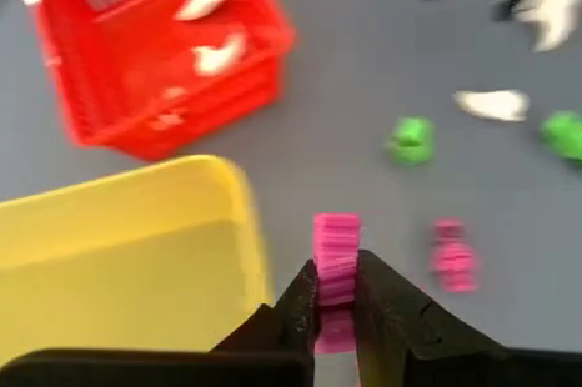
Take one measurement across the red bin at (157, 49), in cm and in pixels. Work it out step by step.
Real size ~ 11.8 cm
Opposite edges: (46, 66), (282, 66)
Size in the image = 282 - 46 = 236 px
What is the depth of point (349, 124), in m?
0.231
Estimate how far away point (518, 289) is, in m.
0.192
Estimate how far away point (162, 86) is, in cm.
25.4
